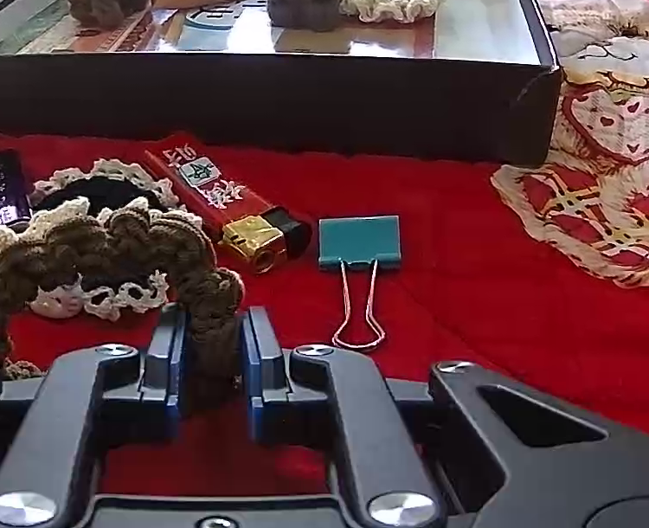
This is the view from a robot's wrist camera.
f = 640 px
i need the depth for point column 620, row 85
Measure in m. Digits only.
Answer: 0.288
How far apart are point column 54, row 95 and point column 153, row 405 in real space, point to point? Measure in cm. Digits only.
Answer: 21.3
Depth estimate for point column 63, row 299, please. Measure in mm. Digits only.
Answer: 182
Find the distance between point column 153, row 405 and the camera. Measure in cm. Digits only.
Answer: 8.9
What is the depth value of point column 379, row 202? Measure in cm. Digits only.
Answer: 22.8
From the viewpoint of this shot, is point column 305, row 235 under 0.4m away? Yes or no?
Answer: yes
